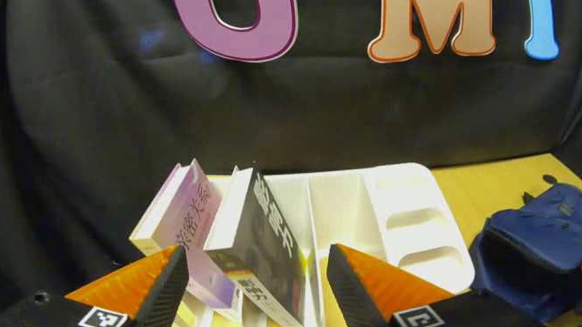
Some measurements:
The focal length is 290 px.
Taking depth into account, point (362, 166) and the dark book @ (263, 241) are 38.8 cm apart.
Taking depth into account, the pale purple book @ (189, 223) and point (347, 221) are 25.8 cm apart.
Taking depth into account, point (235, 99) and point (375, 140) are 29.9 cm apart.
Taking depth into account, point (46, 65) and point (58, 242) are 46.3 cm apart.
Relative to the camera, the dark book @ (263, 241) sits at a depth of 28.6 cm.
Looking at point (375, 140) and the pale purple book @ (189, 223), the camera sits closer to the pale purple book @ (189, 223).
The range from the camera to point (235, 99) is 48.6 cm.
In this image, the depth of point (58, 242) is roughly 48.2 cm.
